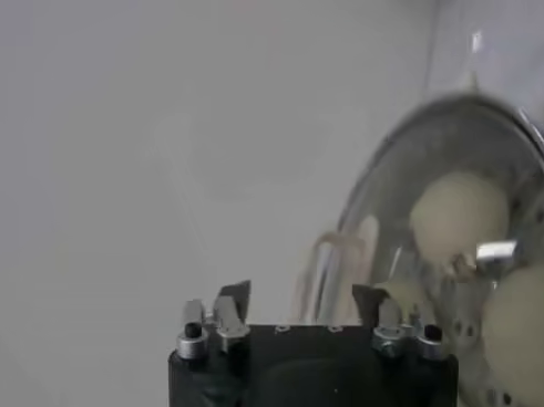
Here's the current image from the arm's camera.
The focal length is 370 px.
> Is the spot at pixel x=417, y=24 in excess of 41 centimetres from the lens?
yes
> Is the spot at pixel x=509, y=86 in excess of 40 centimetres from the lens?
yes
> Is the spot at pixel x=2, y=373 in excess of 21 centimetres from the lens?
yes
> Is the spot at pixel x=104, y=293 in excess of 20 centimetres from the lens?
yes
> Is the spot at pixel x=258, y=107 in excess of 100 centimetres from the lens?
no
> Is the spot at pixel x=462, y=19 in excess of 44 centimetres from the lens?
yes
